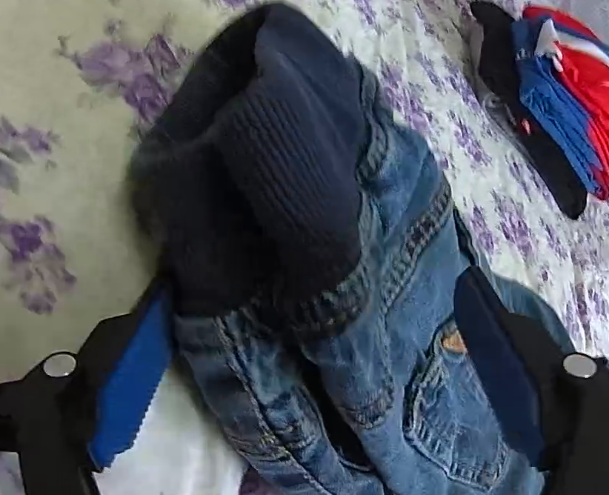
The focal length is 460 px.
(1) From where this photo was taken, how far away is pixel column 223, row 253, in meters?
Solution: The camera is 0.107 m from pixel column 223, row 253.
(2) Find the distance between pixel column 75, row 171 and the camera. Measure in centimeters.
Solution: Somewhere near 11.1 cm.
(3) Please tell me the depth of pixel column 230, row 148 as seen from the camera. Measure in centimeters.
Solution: Somewhere near 9.5 cm.
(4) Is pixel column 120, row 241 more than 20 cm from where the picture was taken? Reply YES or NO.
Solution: NO
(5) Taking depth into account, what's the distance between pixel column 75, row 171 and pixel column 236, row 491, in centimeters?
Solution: 10.2 cm or so.
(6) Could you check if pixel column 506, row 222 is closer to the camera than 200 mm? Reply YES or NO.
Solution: NO
